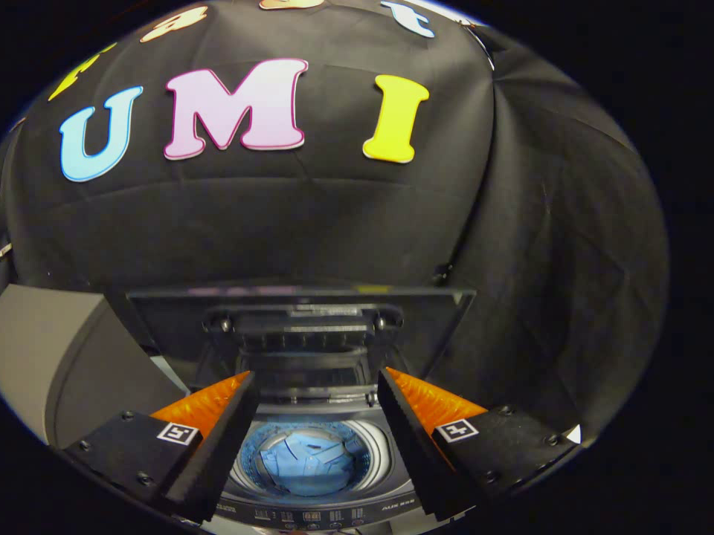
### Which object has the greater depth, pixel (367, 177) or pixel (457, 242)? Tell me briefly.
As for pixel (367, 177) and pixel (457, 242), the farther away is pixel (457, 242).

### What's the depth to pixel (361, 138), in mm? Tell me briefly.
The camera is separated from pixel (361, 138) by 533 millimetres.

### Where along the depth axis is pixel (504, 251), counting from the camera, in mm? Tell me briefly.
In camera coordinates, pixel (504, 251) has a depth of 659 millimetres.

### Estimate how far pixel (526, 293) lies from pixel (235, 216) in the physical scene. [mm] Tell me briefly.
From pixel (235, 216) to pixel (526, 293) it is 864 millimetres.

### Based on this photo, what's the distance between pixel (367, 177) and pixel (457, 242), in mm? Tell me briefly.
As the crow flies, pixel (367, 177) to pixel (457, 242) is 433 millimetres.

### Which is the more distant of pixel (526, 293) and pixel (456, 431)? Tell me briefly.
Ranking pixel (526, 293) and pixel (456, 431) by depth, the farther comes out as pixel (526, 293).

